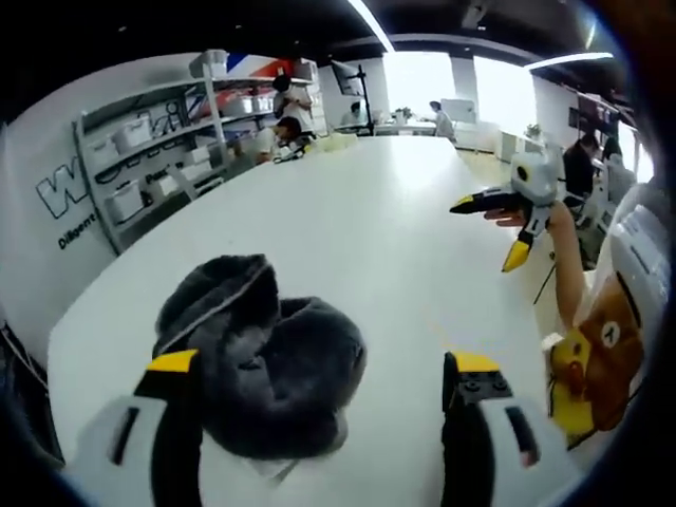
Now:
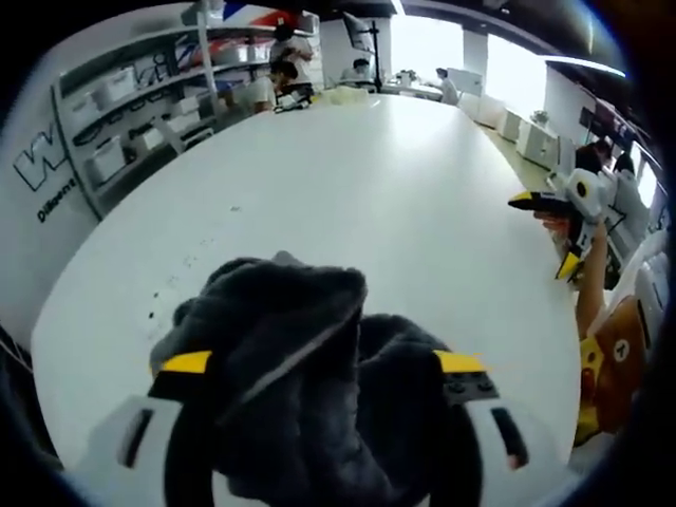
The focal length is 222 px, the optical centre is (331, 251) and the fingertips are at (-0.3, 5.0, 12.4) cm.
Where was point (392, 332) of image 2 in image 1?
[305, 304]
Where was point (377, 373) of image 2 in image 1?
[286, 326]
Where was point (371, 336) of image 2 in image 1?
[291, 308]
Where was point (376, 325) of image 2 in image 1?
[298, 302]
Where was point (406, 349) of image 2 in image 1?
[309, 312]
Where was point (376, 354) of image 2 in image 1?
[290, 316]
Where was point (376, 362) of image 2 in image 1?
[287, 320]
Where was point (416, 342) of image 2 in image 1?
[318, 309]
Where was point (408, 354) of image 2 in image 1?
[310, 315]
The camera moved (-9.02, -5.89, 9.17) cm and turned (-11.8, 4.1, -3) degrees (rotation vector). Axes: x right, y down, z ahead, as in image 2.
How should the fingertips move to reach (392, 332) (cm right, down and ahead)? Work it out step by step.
In image 1: (305, 304)
Lens distortion: small
With the camera's turn undone = (305, 304) rotated by (11.8, -4.1, 3) degrees = (288, 256)
Disparity in x = 288 - 392 = -104 px
Pixels from centre = 288 - 331 = -43 px
Depth = (focal length × move right - pixels from centre × move ahead) / disparity = (222 × (-9.02) - (-43) × 9.17) / (-104) = (-2002.44 - (-394.31)) / (-104) = -1608.13 / (-104) = 15.5 cm
Right of the camera ≈ 4.6 cm
Down from the camera ≈ 6.1 cm
From the fingertips = (right, down, depth) - fingertips = (4.6, 6.1, 15.5) - (-0.3, 5.0, 12.4) = (4.9, 1.1, 3.1) cm
Between the fingers? no
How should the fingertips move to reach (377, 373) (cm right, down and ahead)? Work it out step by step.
In image 1: (286, 326)
Lens distortion: too large to triangulate
Estimated depth ≈ 13.5 cm
Right of the camera ≈ 3.2 cm
Down from the camera ≈ 8.5 cm
From the fingertips = (right, down, depth) - fingertips = (3.2, 8.5, 13.5) - (-0.3, 5.0, 12.4) = (3.5, 3.5, 1.1) cm
Between the fingers? no
